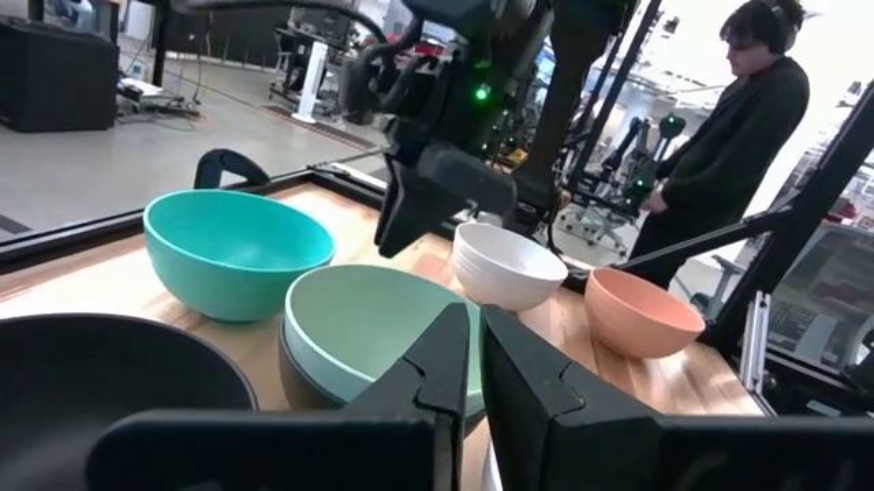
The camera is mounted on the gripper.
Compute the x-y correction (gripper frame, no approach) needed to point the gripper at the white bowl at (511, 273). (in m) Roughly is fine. 0.07m to the right and 0.14m down.
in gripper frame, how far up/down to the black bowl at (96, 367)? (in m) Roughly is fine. 0.08m down.
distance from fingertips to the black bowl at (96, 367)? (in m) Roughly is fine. 0.22m.
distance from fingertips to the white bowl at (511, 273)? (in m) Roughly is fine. 0.39m.
